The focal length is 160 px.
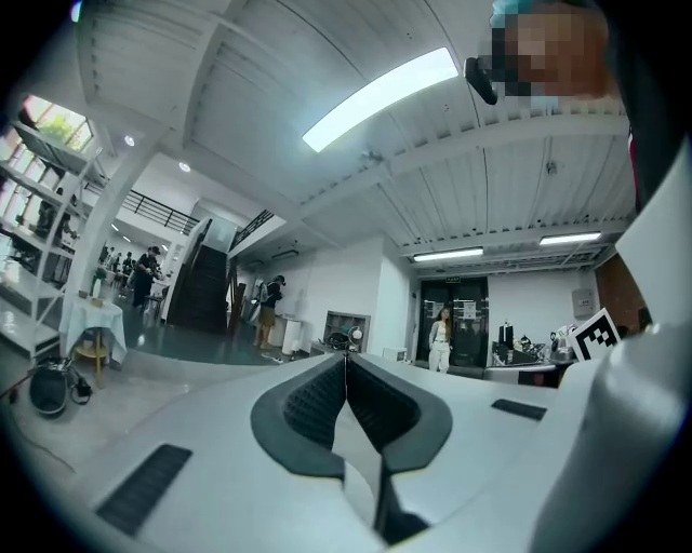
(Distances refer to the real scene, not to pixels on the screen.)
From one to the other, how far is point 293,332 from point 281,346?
83.7 centimetres

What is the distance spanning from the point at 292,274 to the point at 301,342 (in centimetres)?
212.9

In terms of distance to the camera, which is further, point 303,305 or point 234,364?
point 303,305

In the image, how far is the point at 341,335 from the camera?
2.77m

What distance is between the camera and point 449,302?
449.1 cm

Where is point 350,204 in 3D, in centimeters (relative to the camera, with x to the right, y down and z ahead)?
(6.6, -119.7, 265.0)

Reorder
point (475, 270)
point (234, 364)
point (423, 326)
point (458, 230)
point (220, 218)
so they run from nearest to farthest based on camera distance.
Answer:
point (234, 364) < point (458, 230) < point (475, 270) < point (423, 326) < point (220, 218)

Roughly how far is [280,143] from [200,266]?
630.8 cm

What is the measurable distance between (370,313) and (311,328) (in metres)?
1.57

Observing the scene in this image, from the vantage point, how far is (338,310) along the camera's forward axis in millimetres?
3325

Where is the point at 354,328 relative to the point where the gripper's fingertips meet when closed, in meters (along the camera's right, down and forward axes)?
(0.110, 0.839, 2.524)

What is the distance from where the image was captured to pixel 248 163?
193.2 cm

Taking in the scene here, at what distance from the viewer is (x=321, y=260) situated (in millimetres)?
4232

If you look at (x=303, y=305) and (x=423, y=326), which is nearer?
(x=303, y=305)

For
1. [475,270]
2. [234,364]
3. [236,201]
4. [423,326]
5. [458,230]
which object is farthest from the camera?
[236,201]

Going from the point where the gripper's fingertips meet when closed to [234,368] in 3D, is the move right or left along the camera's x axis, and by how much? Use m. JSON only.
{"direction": "left", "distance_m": 1.623}

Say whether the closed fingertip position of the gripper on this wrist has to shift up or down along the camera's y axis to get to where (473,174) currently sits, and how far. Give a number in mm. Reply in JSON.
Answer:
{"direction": "up", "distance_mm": 1346}

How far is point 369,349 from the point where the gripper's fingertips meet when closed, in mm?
2787

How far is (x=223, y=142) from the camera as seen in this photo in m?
1.53

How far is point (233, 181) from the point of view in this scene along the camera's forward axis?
6.491 feet

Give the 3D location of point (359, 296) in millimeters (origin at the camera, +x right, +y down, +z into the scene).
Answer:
(240, 412, 3121)

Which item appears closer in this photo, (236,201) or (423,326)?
(423,326)

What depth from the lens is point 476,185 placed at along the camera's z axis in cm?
172.6

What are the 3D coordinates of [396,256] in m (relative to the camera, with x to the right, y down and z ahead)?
(1.126, -0.427, 3.648)

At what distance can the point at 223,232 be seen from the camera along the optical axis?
7.74 m

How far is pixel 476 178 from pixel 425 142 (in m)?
0.89

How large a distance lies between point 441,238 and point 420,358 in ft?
11.83
